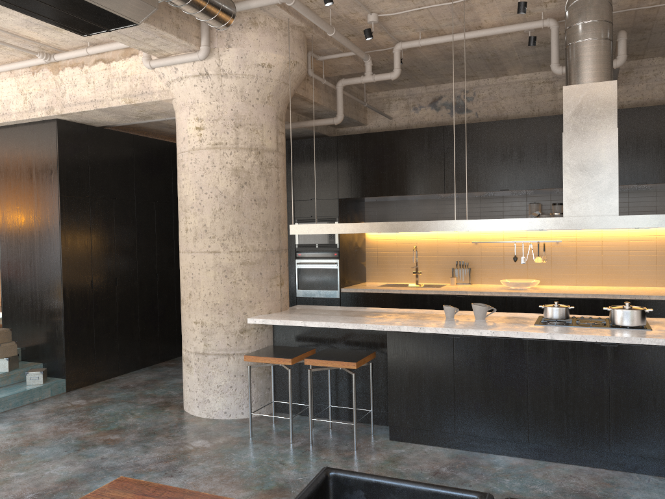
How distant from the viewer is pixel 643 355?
12.9ft

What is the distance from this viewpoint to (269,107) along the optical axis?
5.46 meters

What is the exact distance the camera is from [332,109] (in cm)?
752

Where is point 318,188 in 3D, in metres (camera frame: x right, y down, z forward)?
(-0.19, -0.84, 7.92)

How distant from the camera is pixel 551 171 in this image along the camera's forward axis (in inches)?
264

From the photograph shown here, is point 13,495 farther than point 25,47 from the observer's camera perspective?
No

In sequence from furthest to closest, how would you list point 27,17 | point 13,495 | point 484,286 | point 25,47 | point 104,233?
1. point 484,286
2. point 104,233
3. point 25,47
4. point 27,17
5. point 13,495

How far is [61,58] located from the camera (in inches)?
232

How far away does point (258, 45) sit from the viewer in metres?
5.11

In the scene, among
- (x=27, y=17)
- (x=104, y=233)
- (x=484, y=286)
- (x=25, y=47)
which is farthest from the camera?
(x=484, y=286)

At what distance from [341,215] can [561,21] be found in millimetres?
3546

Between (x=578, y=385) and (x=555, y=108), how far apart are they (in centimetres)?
466

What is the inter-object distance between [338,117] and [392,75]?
743 millimetres

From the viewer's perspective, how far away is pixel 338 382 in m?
5.24

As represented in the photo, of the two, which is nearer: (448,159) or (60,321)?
(60,321)

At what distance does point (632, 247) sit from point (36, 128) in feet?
23.9

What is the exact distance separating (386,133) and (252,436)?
429 centimetres

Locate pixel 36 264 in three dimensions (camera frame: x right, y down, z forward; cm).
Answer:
(-333, 17, 649)

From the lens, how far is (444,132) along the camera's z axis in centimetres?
719

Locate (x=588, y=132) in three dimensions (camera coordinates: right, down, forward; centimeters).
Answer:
(190, -87, 429)

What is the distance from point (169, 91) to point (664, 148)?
521 cm

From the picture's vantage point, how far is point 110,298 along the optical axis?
697cm

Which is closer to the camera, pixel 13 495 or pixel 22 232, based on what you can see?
pixel 13 495
